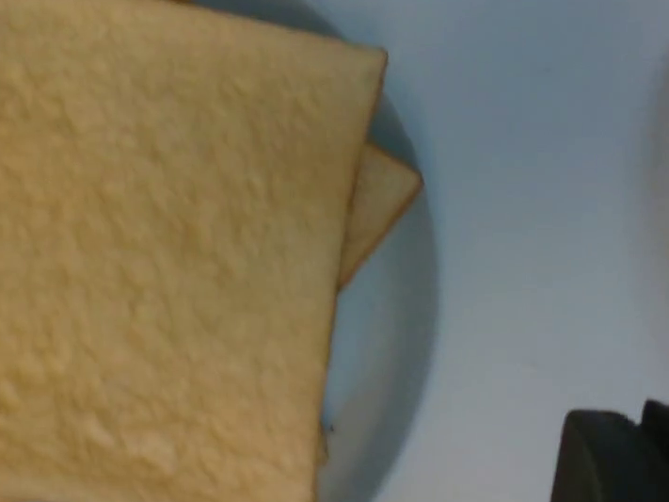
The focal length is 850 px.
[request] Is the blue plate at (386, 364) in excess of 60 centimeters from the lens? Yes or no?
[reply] No.
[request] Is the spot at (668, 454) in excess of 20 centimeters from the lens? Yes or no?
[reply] No.
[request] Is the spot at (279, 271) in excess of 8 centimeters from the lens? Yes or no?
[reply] Yes.
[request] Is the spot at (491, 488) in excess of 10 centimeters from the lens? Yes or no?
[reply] Yes.
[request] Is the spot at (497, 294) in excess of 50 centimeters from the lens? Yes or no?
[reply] No.
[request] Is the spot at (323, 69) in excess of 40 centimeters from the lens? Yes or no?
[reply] No.
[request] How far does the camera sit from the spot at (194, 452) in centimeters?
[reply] 18.5
